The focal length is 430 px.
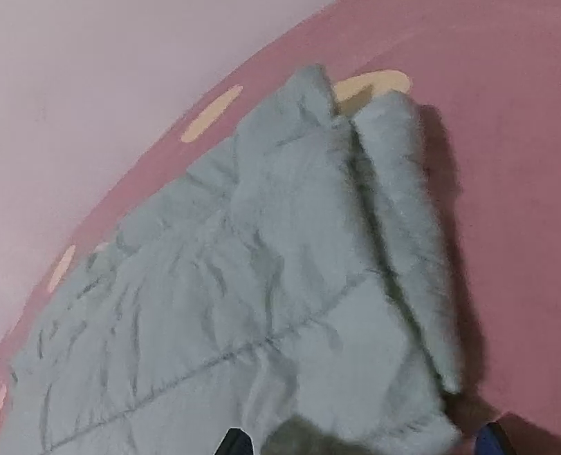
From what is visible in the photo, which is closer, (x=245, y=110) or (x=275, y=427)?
(x=275, y=427)

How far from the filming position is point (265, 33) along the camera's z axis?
0.704 metres

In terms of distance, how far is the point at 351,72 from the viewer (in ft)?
1.192

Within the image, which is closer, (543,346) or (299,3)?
(543,346)

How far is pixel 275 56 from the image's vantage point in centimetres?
59.8

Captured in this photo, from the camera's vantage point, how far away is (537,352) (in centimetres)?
10.3

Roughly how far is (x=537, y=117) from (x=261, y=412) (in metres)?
0.179

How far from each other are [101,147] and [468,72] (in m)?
0.739

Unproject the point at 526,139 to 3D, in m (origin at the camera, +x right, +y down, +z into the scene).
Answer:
(0.107, -0.045, 0.168)

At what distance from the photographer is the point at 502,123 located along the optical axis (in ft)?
0.610

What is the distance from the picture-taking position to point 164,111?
775 mm

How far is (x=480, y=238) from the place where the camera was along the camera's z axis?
0.486 ft

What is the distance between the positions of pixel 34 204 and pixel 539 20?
95.5 cm

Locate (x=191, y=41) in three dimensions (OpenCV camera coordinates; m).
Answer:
(-0.169, -0.338, 0.705)

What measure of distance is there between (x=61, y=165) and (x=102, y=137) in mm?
115

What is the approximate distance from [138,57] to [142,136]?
0.159 meters

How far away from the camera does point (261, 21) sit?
0.692 m

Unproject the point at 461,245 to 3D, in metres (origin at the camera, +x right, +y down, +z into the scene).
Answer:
(0.068, 0.005, 0.152)

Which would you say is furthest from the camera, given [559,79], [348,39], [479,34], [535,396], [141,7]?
[141,7]

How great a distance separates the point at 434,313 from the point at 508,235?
45 mm

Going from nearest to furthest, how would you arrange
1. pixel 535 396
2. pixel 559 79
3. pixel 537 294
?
pixel 535 396 → pixel 537 294 → pixel 559 79

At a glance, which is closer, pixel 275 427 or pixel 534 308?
pixel 534 308

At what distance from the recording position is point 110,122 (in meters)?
0.777
